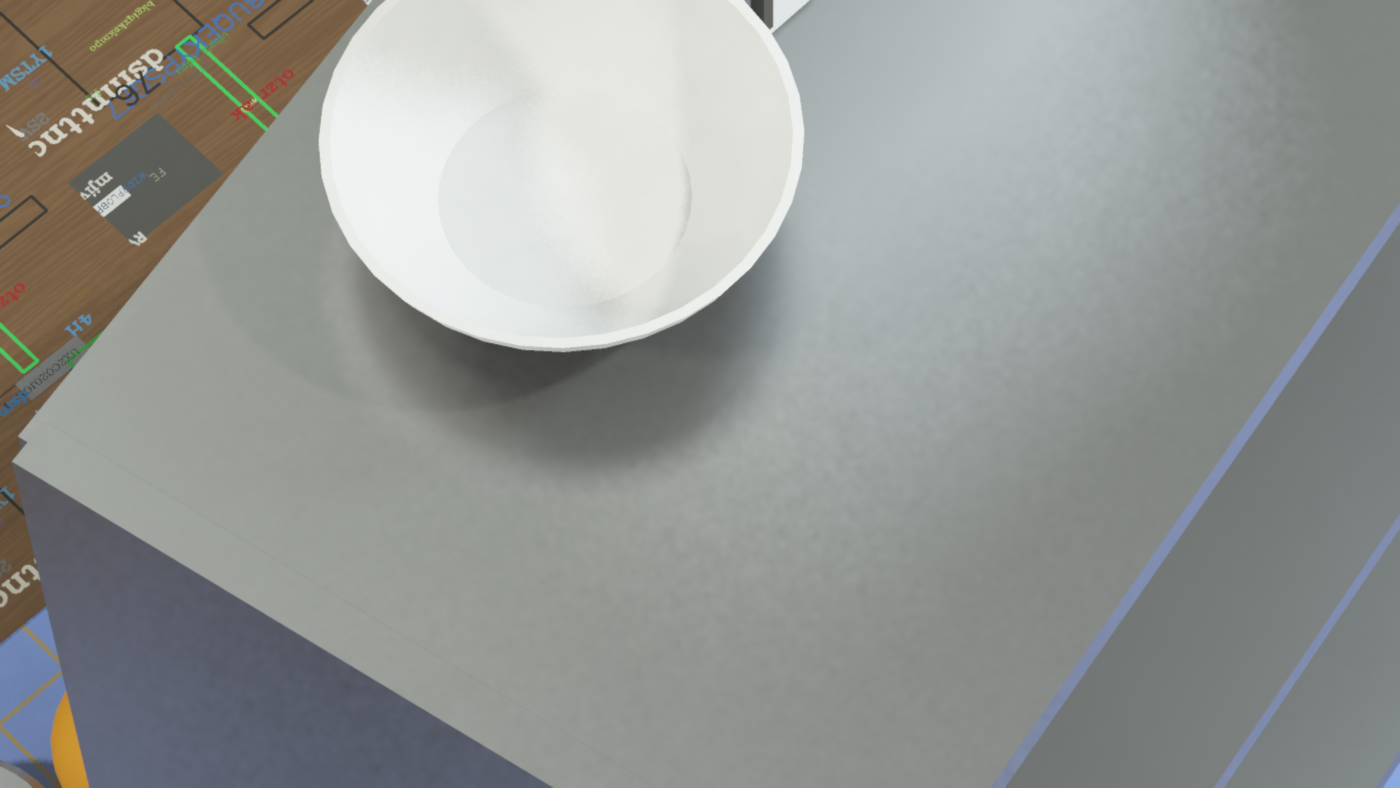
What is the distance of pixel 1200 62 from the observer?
1.661 metres

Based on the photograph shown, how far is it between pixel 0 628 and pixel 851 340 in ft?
4.381

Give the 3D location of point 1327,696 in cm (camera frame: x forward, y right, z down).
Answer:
(216.4, 23.2, 11.2)

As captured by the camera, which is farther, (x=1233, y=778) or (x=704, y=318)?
(x=1233, y=778)

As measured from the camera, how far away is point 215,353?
63.71 inches

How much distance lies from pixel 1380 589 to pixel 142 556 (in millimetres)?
712

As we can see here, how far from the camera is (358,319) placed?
5.325ft

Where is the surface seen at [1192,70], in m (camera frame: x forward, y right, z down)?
(1.660, 0.139, -0.092)

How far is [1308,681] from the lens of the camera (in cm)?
216.7

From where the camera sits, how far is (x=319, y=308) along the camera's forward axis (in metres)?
1.625

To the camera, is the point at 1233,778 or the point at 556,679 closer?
the point at 556,679

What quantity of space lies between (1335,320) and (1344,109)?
0.284m

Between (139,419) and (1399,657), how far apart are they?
2.309ft

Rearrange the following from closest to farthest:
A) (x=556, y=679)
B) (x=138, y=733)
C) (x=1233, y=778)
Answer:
1. (x=556, y=679)
2. (x=138, y=733)
3. (x=1233, y=778)

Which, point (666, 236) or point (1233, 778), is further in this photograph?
point (1233, 778)

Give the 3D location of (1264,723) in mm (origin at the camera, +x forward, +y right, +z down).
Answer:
(1871, 180, 105)

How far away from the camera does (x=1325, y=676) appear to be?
216.8 centimetres

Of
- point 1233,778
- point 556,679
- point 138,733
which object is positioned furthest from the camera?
point 1233,778

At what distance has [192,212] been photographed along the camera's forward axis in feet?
9.854

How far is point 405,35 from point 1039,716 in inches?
10.40

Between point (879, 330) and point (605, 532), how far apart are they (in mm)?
98

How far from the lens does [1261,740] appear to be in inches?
84.86

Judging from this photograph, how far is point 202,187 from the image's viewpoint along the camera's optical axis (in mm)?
3010
